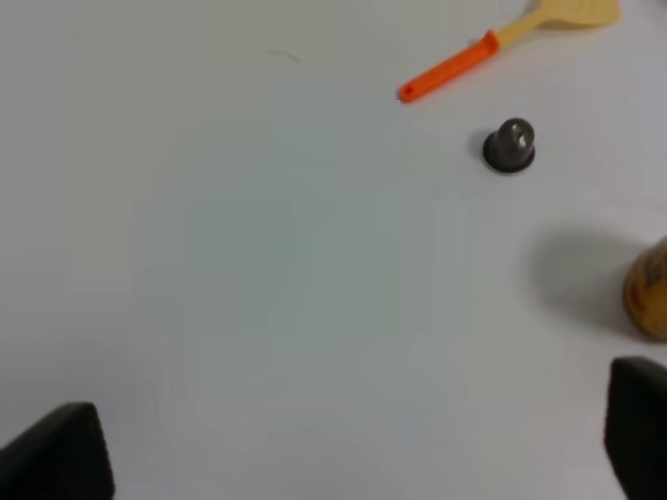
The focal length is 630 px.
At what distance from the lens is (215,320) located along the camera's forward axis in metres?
0.42

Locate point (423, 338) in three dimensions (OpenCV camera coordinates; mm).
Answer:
(58, 59, 406)

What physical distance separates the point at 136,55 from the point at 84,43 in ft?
0.14

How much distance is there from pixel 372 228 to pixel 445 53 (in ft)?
0.50

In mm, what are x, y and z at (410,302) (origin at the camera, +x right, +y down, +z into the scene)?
(51, 37, 415)

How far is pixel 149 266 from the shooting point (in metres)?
0.43

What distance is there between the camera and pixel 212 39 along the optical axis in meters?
0.50

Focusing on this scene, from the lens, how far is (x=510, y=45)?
0.48 m

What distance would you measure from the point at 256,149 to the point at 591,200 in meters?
0.24

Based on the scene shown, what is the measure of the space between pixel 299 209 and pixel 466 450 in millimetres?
190

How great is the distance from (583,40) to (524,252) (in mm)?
177

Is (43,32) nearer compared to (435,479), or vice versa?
(435,479)

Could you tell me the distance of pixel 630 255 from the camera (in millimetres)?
421

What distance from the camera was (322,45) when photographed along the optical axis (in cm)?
49.0

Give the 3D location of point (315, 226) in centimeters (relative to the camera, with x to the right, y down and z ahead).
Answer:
(-1.2, -1.4, 43.8)

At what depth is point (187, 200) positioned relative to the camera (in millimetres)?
450

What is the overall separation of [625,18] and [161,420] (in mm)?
439

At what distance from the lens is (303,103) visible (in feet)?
1.55

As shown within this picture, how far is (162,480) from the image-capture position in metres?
0.38

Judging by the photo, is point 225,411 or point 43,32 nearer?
point 225,411
